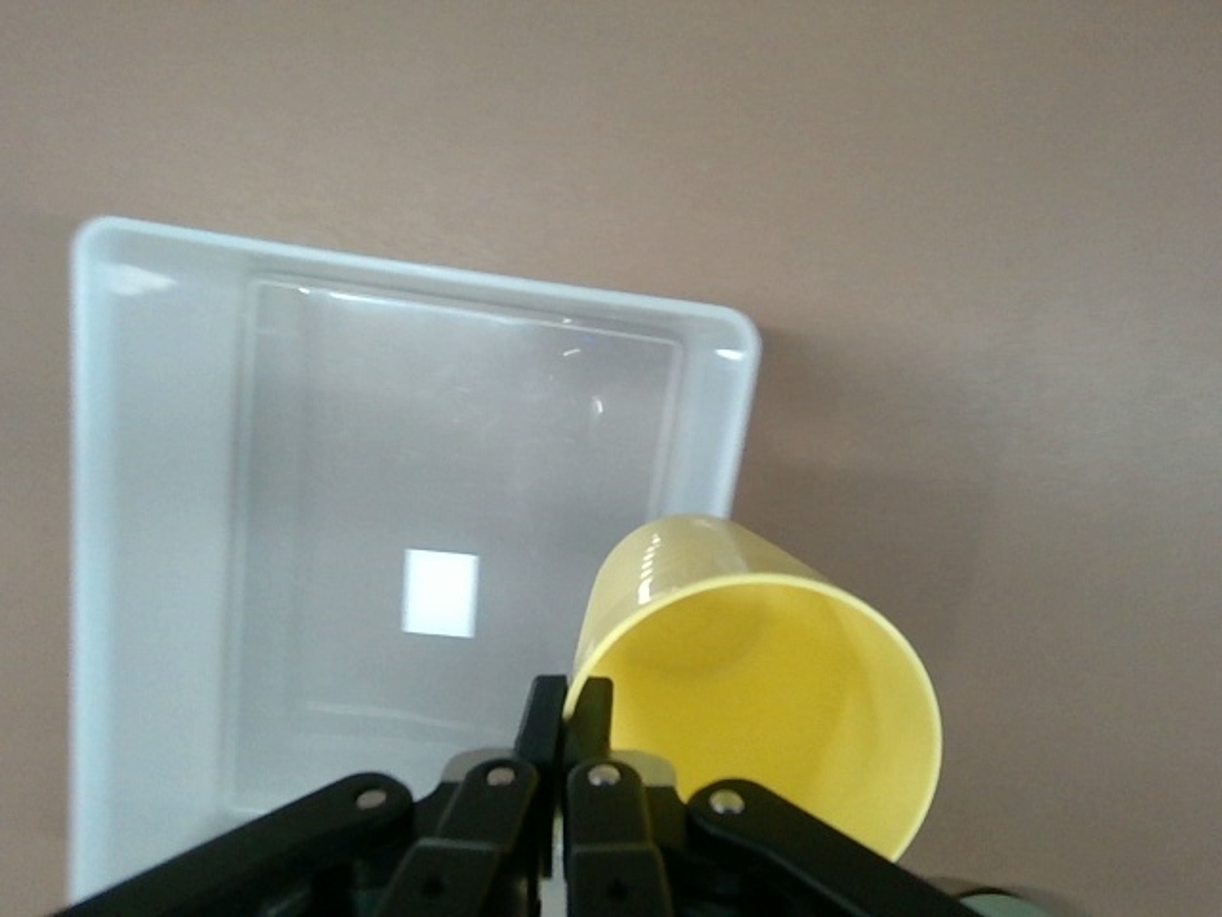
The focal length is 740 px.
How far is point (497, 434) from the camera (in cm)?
37.0
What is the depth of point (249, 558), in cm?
38.0
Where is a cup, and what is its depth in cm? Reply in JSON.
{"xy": [757, 673], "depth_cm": 22.2}
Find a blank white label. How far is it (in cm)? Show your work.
Position in the image: (440, 577)
Opposite edges: (438, 634), (441, 552)
Size in the image = sqrt((441 - 438)^2 + (634 - 552)^2) = 82 px
Actual size ≈ 4.5 cm
Distance = focal length * actual size / size in the image = 740 * 4.5 / 82 = 40.6 cm
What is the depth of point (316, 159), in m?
0.343
